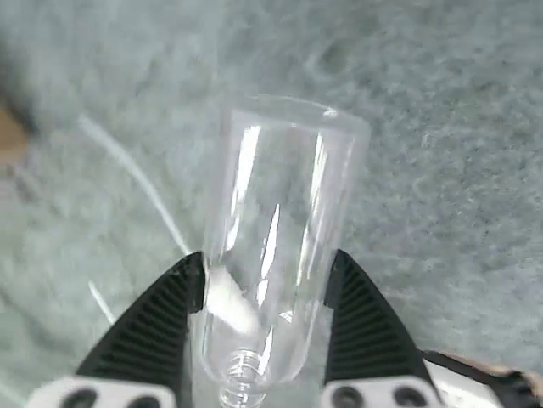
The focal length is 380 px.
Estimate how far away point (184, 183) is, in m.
0.215
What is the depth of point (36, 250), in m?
0.233
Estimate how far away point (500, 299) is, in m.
0.223
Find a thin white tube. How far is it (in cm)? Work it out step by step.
Location: (142, 178)
Edges: (83, 115), (181, 234)
Size in pixels = sqrt((181 - 83)^2 + (234 - 115)^2) = 154 px
True size ≈ 8.4 cm
Depth = focal length * true size / size in pixels = 380 * 8.4 / 154 = 20.7 cm
